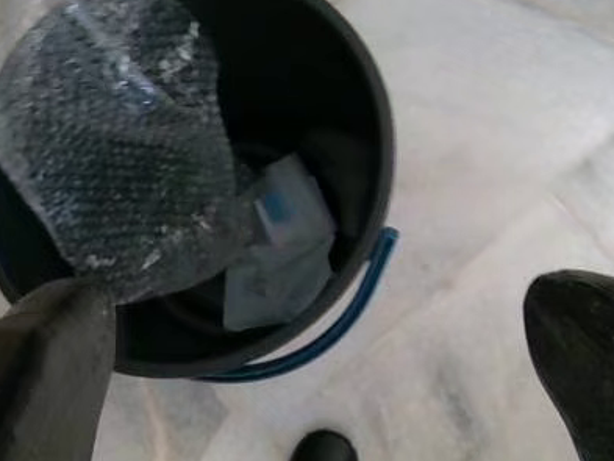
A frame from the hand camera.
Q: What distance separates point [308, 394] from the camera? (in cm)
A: 63.2 cm
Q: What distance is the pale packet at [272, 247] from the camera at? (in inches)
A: 24.8 in
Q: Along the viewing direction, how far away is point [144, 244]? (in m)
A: 0.507 m
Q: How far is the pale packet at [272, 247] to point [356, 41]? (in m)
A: 0.267 m
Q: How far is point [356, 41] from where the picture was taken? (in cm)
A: 41.2 cm
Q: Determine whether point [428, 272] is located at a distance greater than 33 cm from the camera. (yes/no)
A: yes
